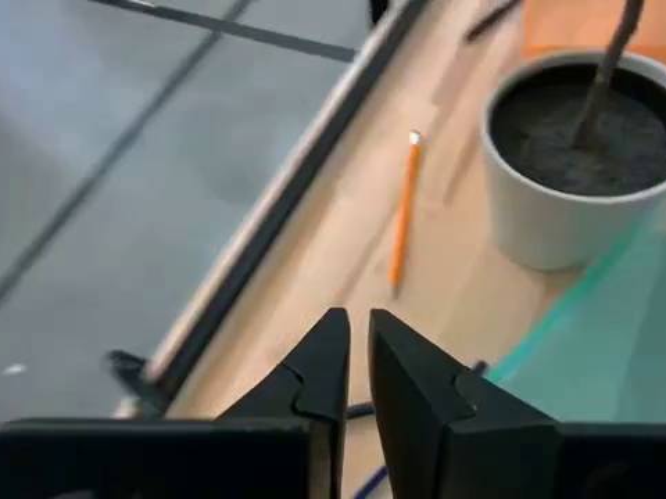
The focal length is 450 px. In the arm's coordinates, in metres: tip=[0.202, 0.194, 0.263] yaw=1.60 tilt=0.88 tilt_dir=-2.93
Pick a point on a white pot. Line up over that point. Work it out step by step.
White pot: at (591, 154)
Spot straight below the gripper: (414, 448)
Error right in the picture ~ 0.139 m
Error up in the picture ~ 0.166 m
Picture right, in the arm's axes = (cos(yaw), sin(yaw)) = (cos(1.60), sin(1.60)) = (-0.029, 1.000)
Picture up, in the arm's axes = (-sin(yaw), cos(yaw)) = (-1.000, -0.029)
Move = error right * picture right + error up * picture up = 0.139 * (-0.029, 1.000) + 0.166 * (-1.000, -0.029) = (-0.170, 0.134) m
Target = tip + move = (0.202, 0.194) + (-0.170, 0.134) = (0.032, 0.328) m
Distance to move = sqrt((-0.170)**2 + 0.134**2) = 0.216 m
Lined up before moving (within 0.02 m)? 0.216 >= 0.02, so no
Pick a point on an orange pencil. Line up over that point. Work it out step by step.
Orange pencil: at (403, 229)
Spot straight below the gripper: (414, 448)
Error right in the picture ~ 0.008 m (as if seen from straight overhead; perspective puts the point's pixel left of the landing spot)
Error up in the picture ~ 0.190 m
Picture right, in the arm's axes = (cos(yaw), sin(yaw)) = (cos(1.60), sin(1.60)) = (-0.029, 1.000)
Picture up, in the arm's axes = (-sin(yaw), cos(yaw)) = (-1.000, -0.029)
Move = error right * picture right + error up * picture up = 0.008 * (-0.029, 1.000) + 0.190 * (-1.000, -0.029) = (-0.190, 0.002) m
Target = tip + move = (0.202, 0.194) + (-0.190, 0.002) = (0.012, 0.196) m
Distance to move = sqrt((-0.190)**2 + 0.002**2) = 0.190 m
Lined up before moving (within 0.02 m)? 0.190 >= 0.02, so no
